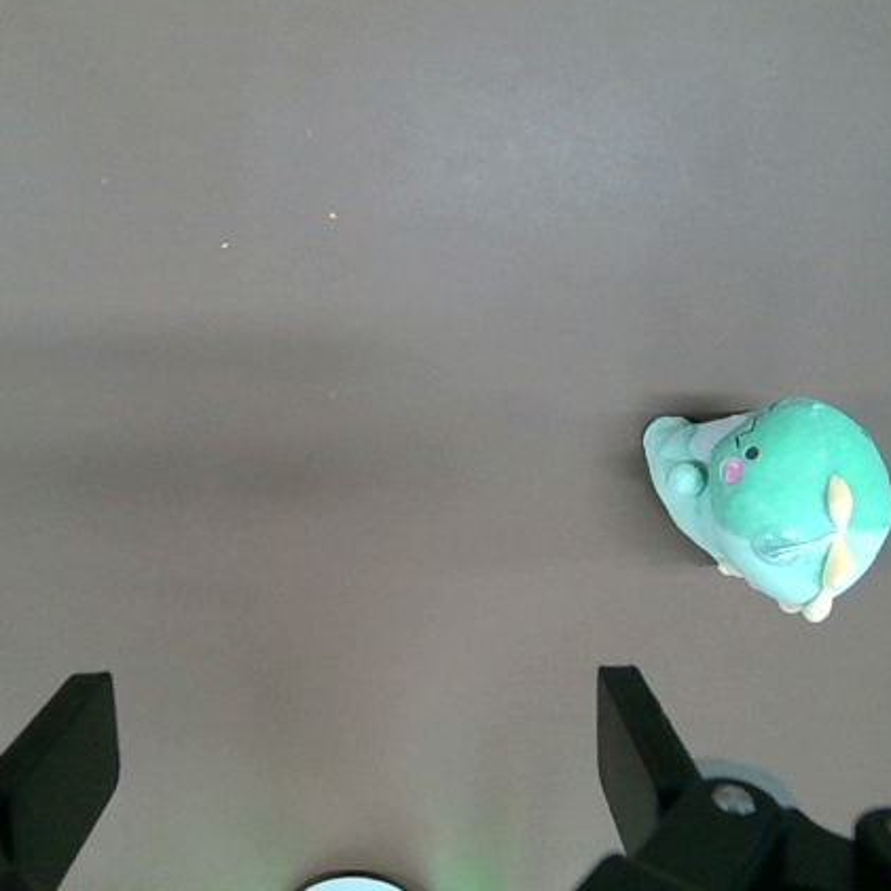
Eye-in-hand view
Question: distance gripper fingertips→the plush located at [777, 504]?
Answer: Around 37.9 centimeters, I'd say.

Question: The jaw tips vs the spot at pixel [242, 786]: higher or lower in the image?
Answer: In the image, the jaw tips appear higher than the spot at pixel [242, 786].

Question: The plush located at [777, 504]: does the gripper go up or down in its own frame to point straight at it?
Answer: Shift down.

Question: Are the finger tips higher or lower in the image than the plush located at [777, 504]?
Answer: In the image, the finger tips appear lower than the plush located at [777, 504].

